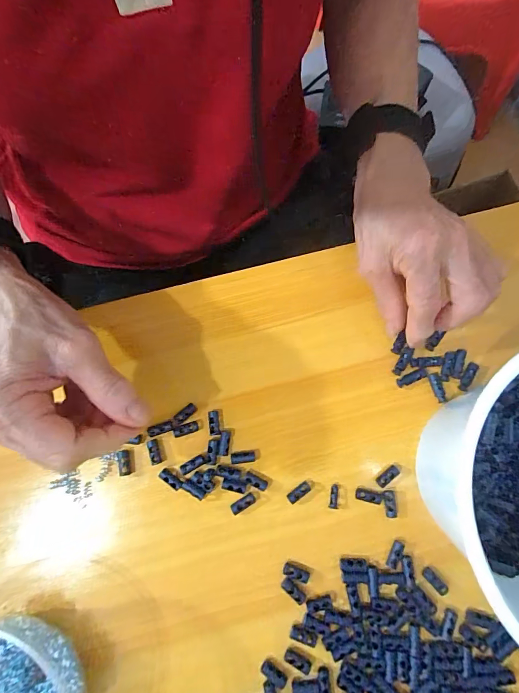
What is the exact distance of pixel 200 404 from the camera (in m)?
0.292

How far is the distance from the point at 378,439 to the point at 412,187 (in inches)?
7.32

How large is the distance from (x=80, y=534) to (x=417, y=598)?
24.6 cm

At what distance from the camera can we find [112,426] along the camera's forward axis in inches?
8.70

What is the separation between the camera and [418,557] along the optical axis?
0.269m

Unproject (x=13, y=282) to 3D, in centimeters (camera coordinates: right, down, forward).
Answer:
(-14.0, -3.7, 21.5)

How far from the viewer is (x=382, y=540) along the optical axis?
0.891 feet

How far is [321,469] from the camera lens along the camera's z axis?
0.933 feet

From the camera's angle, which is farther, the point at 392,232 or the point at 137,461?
the point at 137,461

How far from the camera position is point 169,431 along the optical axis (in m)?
0.286

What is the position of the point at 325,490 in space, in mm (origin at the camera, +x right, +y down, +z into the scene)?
(49, 108, 280)

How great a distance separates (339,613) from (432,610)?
6.5 cm

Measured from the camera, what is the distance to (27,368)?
196 mm

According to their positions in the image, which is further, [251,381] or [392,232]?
[251,381]

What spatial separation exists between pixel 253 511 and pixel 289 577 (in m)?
0.050

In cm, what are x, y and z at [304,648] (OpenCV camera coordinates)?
(3.1, 20.5, 25.8)

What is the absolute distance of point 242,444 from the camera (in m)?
0.288

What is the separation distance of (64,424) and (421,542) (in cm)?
25.3

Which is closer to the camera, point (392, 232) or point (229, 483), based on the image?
point (392, 232)

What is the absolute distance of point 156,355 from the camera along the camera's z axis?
29.4 centimetres

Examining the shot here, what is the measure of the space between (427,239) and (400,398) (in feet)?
0.411
